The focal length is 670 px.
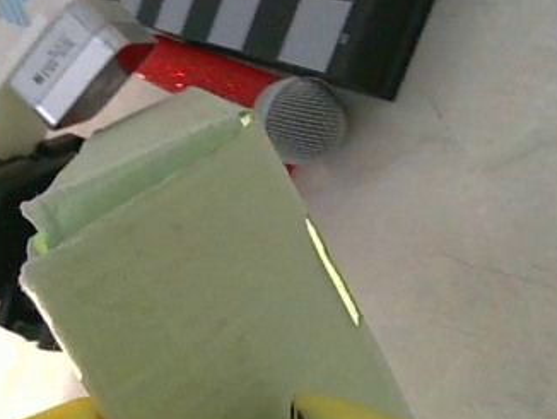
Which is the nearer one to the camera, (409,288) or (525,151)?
(525,151)

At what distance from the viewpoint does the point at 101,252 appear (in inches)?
3.21

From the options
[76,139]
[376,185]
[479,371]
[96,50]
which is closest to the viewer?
[96,50]

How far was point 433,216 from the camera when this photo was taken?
0.347 meters

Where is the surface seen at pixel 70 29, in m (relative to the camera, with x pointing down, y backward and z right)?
(-0.058, -0.208, -0.067)

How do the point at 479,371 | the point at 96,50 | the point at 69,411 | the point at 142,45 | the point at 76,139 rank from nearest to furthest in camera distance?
the point at 69,411 < the point at 96,50 < the point at 142,45 < the point at 76,139 < the point at 479,371

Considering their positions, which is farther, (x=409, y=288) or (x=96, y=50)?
(x=409, y=288)

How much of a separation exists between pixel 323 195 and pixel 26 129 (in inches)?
8.08

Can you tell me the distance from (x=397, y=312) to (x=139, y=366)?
27.9 cm

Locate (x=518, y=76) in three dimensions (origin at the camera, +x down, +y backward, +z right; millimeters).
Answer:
(-63, -328, 111)

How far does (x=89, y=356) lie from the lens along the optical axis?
81 millimetres

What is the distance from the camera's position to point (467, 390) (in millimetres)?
317

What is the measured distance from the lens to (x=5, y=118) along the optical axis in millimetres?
225

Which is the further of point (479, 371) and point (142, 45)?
point (479, 371)

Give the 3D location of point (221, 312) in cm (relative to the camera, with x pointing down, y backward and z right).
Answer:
(1.4, -9.1, -0.8)

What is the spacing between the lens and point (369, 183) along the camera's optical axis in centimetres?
37.9

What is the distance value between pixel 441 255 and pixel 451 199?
28 millimetres

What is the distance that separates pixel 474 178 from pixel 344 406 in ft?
0.867

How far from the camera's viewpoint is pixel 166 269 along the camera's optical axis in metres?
0.086

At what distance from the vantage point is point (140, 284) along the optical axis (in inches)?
3.32

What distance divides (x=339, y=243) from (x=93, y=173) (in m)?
0.307

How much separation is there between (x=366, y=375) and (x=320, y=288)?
1.8cm

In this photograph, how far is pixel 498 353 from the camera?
0.310 metres
